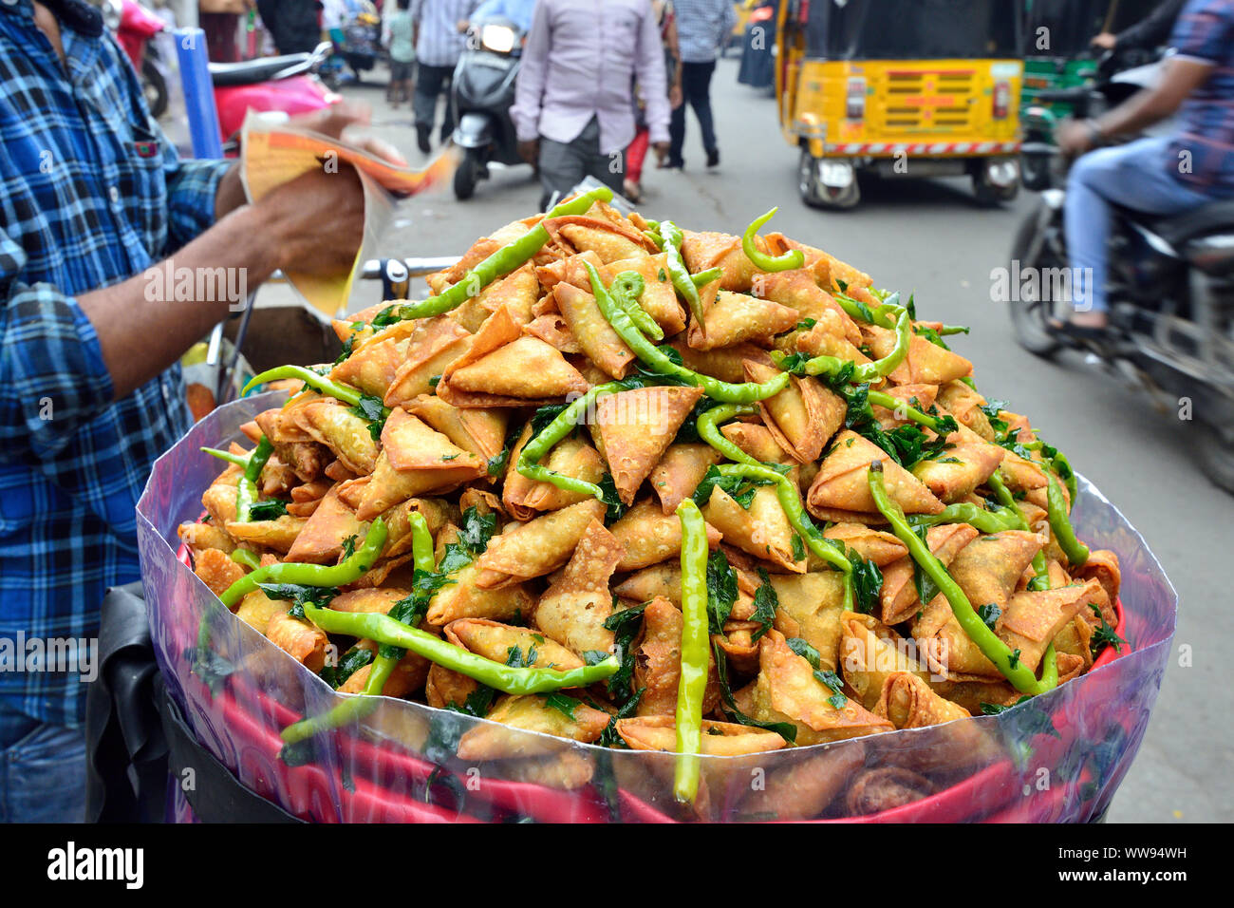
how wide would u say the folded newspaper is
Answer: approx. 131 mm
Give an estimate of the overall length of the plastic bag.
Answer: approx. 527 mm
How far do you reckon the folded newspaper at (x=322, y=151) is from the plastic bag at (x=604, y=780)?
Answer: approx. 552 mm
